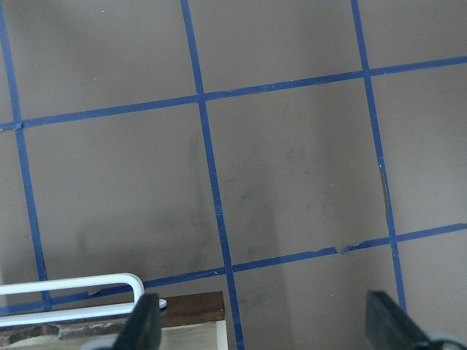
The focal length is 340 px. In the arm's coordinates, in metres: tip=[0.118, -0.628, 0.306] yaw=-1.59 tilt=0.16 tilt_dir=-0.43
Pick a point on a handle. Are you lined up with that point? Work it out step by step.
Handle: at (85, 313)
Where the gripper would land: (230, 229)
Error right in the image ~ -0.141 m
Error up in the image ~ -0.058 m
Image right, in the arm's axes = (cos(yaw), sin(yaw)) = (cos(-1.59), sin(-1.59)) = (-0.019, -1.000)
Image up, in the arm's axes = (-sin(yaw), cos(yaw)) = (1.000, -0.019)
Move = error right * image right + error up * image up = -0.141 * (-0.019, -1.000) + (-0.058) * (1.000, -0.019) = (-0.055, 0.142) m
New position = tip + move = (0.118, -0.628) + (-0.055, 0.142) = (0.063, -0.486) m
Distance to move = sqrt((-0.055)**2 + 0.142**2) = 0.152 m
Lined up (within 0.02 m)? 0.152 >= 0.02, so no
